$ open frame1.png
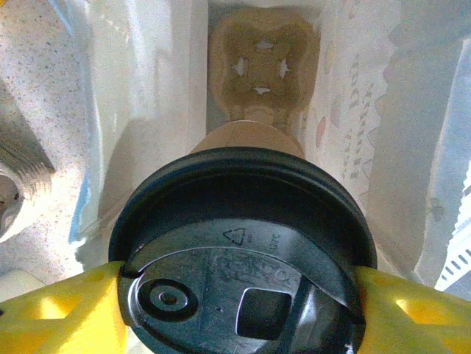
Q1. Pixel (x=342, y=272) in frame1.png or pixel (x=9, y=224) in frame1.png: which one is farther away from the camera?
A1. pixel (x=9, y=224) in frame1.png

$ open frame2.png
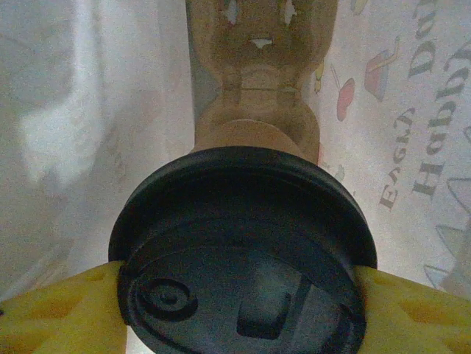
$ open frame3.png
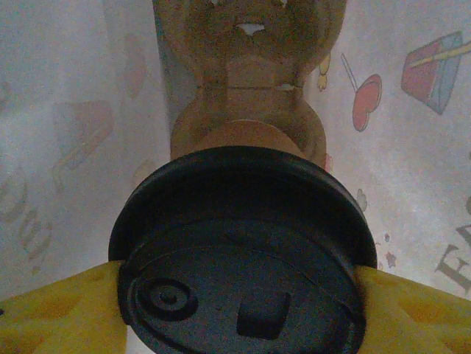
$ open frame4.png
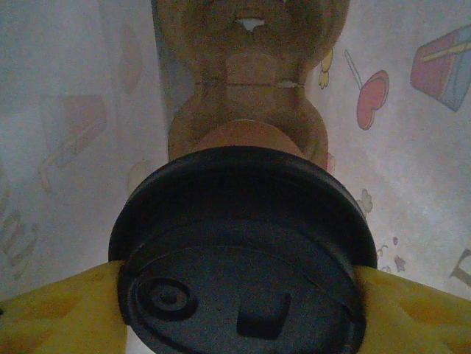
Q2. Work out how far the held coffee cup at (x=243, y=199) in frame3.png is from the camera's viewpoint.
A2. approximately 7.1 cm

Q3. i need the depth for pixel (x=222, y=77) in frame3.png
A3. approximately 18.7 cm

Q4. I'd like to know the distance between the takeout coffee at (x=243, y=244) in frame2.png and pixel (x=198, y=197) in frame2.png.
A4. approximately 1.7 cm

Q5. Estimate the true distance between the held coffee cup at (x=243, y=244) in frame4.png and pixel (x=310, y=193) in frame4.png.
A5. approximately 2.5 cm

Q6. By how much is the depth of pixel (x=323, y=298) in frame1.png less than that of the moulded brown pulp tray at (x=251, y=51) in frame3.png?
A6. 10.7 cm

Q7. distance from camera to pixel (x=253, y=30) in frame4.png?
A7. approximately 17.8 cm

